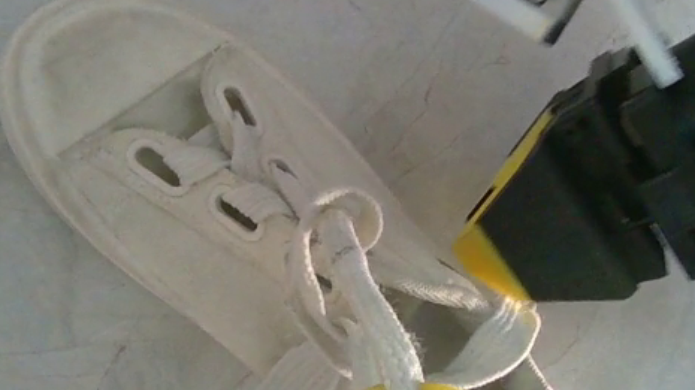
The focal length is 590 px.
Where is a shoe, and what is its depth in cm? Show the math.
Position in the image: (151, 126)
Opposite edges: (205, 329), (362, 158)
Size in pixels = sqrt((362 - 205)**2 + (329 - 158)**2) = 232 px
Actual size ~ 8.4 cm
Distance = focal length * actual size / size in pixels = 590 * 8.4 / 232 = 21.4 cm
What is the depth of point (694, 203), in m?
0.17
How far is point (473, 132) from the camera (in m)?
0.30
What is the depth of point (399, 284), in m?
0.19
